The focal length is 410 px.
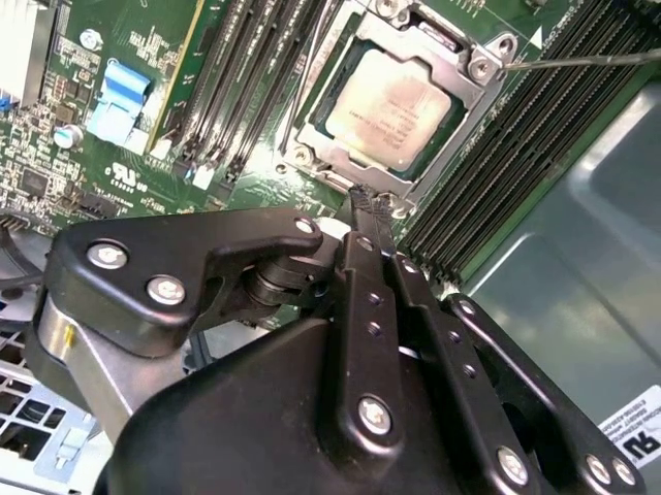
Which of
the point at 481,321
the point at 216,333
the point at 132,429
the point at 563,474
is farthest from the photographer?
the point at 216,333

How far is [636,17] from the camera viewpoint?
0.16m

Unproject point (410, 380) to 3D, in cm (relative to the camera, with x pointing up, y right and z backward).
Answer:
(-2.8, 1.7, -8.5)

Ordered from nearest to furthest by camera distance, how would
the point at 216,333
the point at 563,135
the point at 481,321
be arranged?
the point at 481,321
the point at 563,135
the point at 216,333

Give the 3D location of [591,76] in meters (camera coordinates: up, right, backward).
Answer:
(0.071, 0.110, -0.170)

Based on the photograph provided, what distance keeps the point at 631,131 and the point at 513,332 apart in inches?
4.03

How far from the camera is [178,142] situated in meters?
0.18

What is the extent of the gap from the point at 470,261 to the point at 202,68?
0.521ft

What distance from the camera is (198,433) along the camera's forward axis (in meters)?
0.05

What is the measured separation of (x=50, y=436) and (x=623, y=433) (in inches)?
9.62

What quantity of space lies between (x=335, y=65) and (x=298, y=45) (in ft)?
0.05

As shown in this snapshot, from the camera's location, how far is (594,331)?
14.9cm

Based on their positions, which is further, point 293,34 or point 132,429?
point 293,34

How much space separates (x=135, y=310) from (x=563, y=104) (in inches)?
7.39

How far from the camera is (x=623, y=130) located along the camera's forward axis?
0.592 feet

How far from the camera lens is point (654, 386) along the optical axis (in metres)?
0.12

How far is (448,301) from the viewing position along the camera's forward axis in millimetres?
122

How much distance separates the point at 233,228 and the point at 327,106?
3.91 inches

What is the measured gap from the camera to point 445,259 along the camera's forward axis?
8.48 inches

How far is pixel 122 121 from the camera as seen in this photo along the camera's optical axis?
178 mm

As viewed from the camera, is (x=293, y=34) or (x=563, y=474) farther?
(x=293, y=34)

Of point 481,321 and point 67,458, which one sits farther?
point 67,458

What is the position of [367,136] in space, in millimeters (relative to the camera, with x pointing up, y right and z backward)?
(47, 17, -178)
